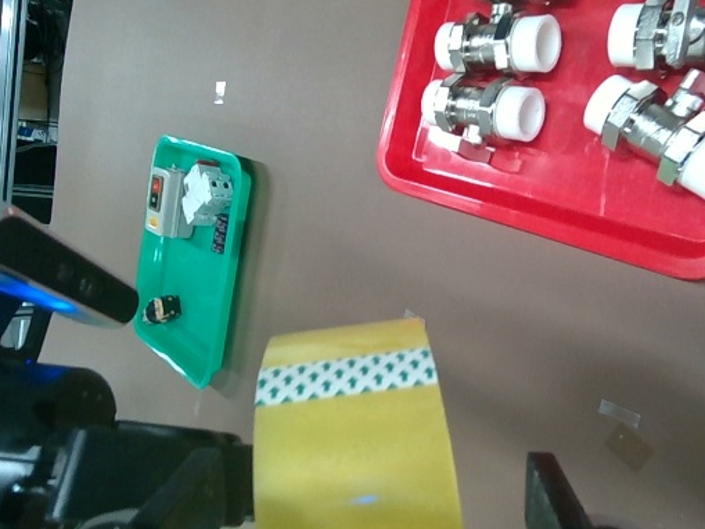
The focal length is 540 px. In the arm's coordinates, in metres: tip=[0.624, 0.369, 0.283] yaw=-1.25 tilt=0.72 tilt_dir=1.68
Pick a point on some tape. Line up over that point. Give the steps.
Tape: at (359, 492)
Where the gripper would land: (380, 466)
Error right in the image ≈ 0.005 m (measured in the arm's xy plane; from this camera angle, the point appears left of the landing spot)
Error up in the image ≈ -0.003 m
Image right, in the arm's axes = (cos(yaw), sin(yaw)) = (cos(-1.25), sin(-1.25)) = (0.315, -0.949)
Image up, in the arm's axes = (-sin(yaw), cos(yaw)) = (0.949, 0.315)
Move = error right * image right + error up * image up = 0.005 * (0.315, -0.949) + (-0.003) * (0.949, 0.315) = (-0.001, -0.006) m
New position = tip + move = (0.624, 0.369) + (-0.001, -0.006) = (0.623, 0.363) m
Length of the move = sqrt((-0.001)^2 + (-0.006)^2) = 0.006 m
Already lined up (within 0.02 m)? 0.006 < 0.02, so yes
